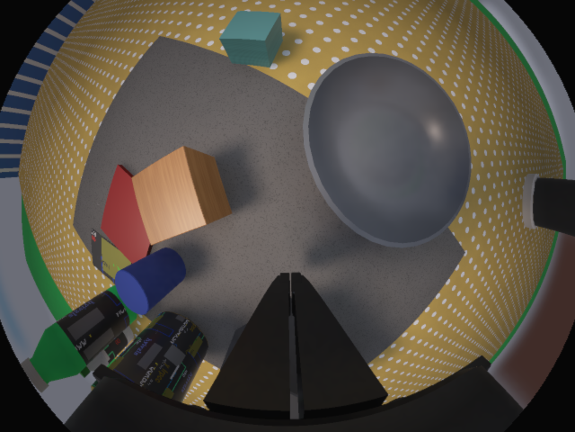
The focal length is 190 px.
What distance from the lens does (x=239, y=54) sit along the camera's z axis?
4.13 inches

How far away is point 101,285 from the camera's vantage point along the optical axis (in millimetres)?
157

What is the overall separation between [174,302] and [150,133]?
0.162m

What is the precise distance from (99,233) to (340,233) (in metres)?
0.261

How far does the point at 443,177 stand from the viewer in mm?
113

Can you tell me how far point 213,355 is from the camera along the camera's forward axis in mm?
161

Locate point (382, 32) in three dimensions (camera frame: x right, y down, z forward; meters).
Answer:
(0.094, -0.181, 0.108)

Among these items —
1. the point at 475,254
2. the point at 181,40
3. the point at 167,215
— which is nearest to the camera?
the point at 167,215

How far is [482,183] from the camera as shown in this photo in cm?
12.6

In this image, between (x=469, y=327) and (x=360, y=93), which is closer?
(x=360, y=93)

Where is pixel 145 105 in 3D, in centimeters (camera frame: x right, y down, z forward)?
(-13.6, -10.5, 12.5)

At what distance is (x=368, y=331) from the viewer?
0.150 m

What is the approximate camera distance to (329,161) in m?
0.116

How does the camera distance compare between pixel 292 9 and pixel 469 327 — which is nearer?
pixel 292 9

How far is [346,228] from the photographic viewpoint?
136mm

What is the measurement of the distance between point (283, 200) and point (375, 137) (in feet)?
0.273
